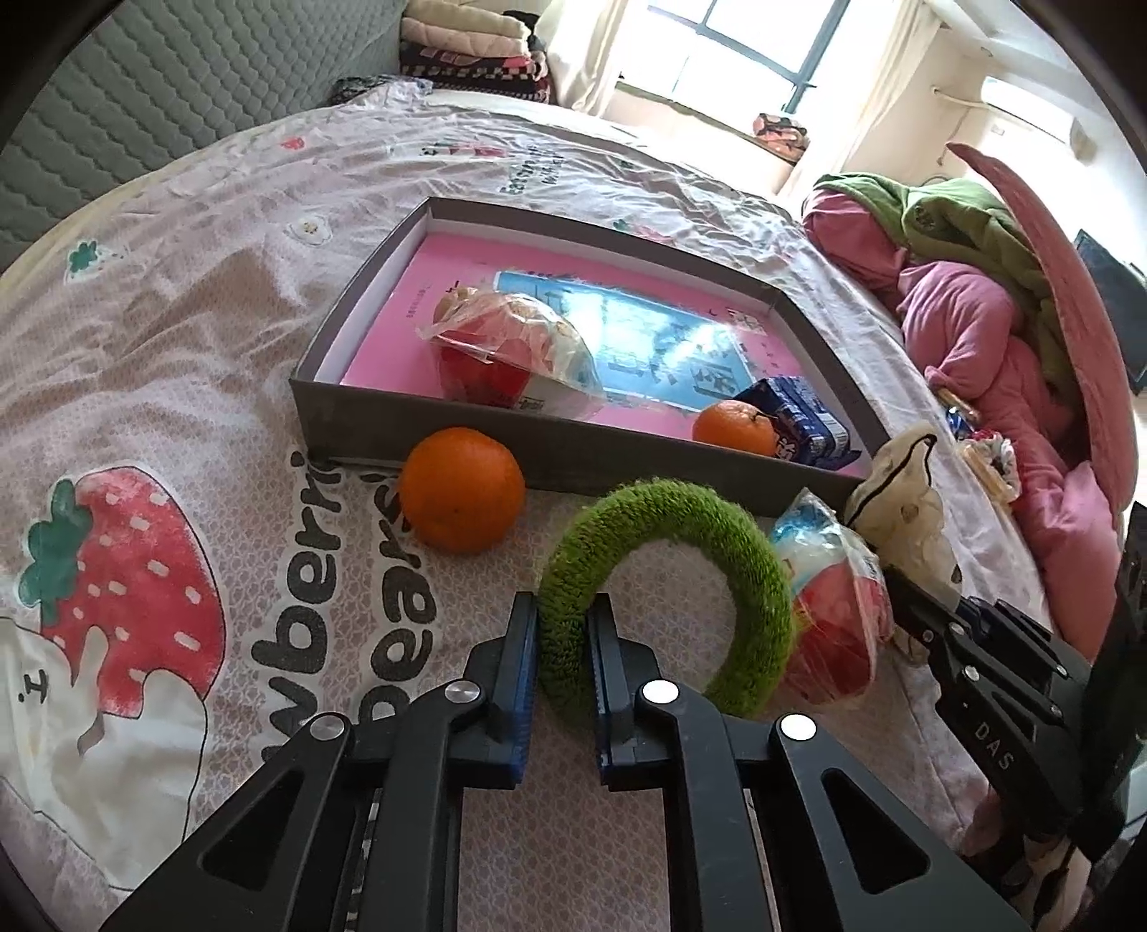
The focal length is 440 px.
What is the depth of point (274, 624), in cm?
10.5
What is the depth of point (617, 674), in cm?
8.6
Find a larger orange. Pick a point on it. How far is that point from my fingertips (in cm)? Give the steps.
Where the fingertips would meet: at (566, 606), depth ≈ 13.1 cm
Larger orange: at (462, 488), depth ≈ 12.4 cm
Ahead = object depth - fingertip depth = 12.4 - 13.1 = -0.7 cm
Right of the fingertips ≈ -3.0 cm
Down from the fingertips ≈ -3.6 cm
Straight-line distance = √(ahead² + right² + down²) = √((-0.7)² + (-3.0)² + (-3.6)²) = 4.7 cm
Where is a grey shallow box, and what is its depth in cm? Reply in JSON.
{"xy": [501, 438], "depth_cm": 14.4}
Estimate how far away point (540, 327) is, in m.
0.139
